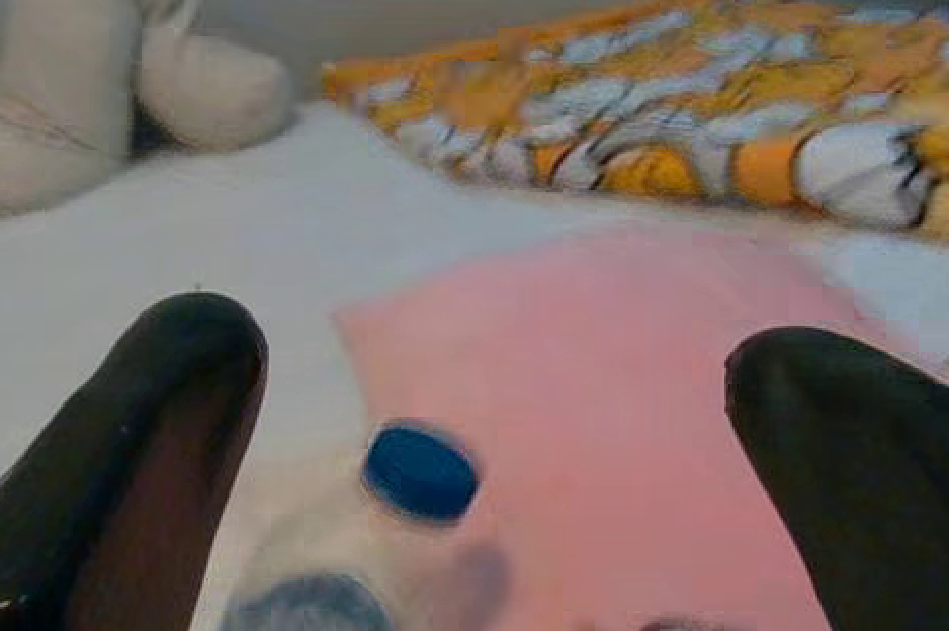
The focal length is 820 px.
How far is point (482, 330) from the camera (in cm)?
33.3
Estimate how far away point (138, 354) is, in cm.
8.5
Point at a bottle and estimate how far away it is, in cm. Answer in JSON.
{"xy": [349, 621], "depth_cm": 22.5}
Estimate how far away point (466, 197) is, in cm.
81.6
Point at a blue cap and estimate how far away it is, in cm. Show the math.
Pixel: (417, 470)
Edges: (370, 447), (471, 498)
Span in the image = sqrt((471 - 370)**2 + (498 - 447)**2) = 113 px
Real span ~ 2.8 cm
Distance = focal length * real span / span in the image = 820 * 2.8 / 113 = 20.3 cm
